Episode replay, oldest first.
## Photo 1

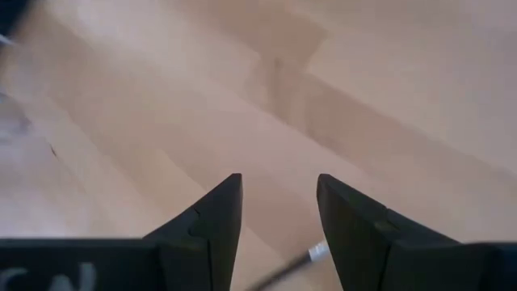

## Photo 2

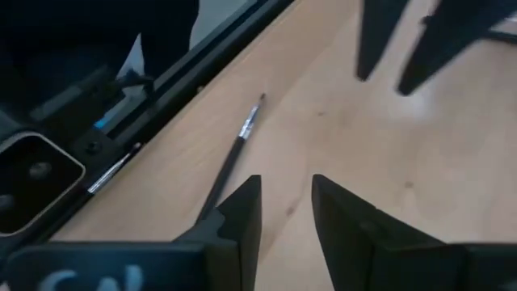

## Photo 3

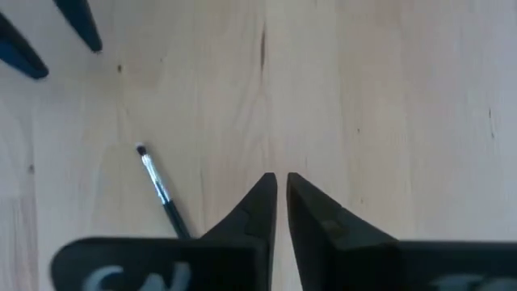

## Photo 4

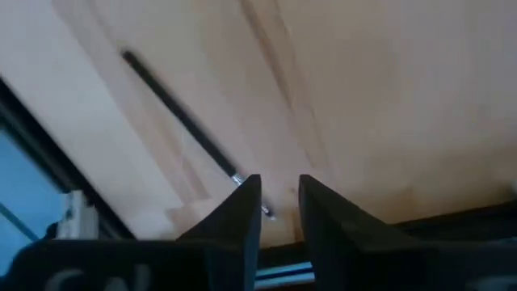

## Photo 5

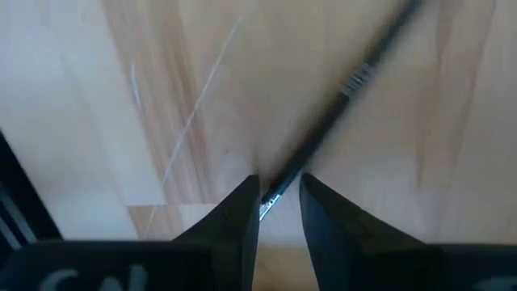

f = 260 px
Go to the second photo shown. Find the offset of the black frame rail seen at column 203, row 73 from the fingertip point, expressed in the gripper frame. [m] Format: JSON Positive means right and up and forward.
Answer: {"right_m": -0.048, "up_m": 0.038, "forward_m": 0.088}
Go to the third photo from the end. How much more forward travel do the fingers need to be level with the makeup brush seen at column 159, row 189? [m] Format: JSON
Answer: {"value_m": 0.044}
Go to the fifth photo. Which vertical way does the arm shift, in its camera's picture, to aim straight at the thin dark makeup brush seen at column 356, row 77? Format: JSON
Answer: {"value": "up"}
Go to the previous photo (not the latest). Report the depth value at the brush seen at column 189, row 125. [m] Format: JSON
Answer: {"value_m": 0.182}
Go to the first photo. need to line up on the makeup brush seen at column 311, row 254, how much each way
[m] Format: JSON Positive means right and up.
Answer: {"right_m": 0.031, "up_m": -0.094}
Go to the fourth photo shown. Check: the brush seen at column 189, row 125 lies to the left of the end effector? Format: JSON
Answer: {"value": true}
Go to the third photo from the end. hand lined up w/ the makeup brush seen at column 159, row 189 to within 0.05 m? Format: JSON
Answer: {"value": false}
